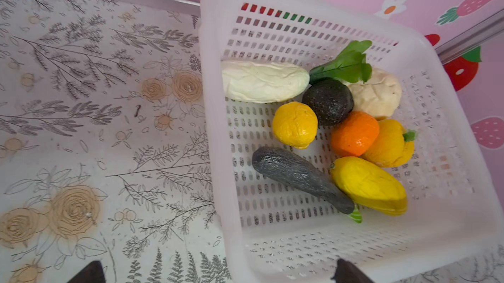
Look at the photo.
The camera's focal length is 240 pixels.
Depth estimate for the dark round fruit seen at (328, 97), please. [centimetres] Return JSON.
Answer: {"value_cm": 31}
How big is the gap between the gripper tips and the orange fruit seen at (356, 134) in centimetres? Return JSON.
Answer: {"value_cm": 28}
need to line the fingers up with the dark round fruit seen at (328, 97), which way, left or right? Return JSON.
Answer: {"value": "right"}
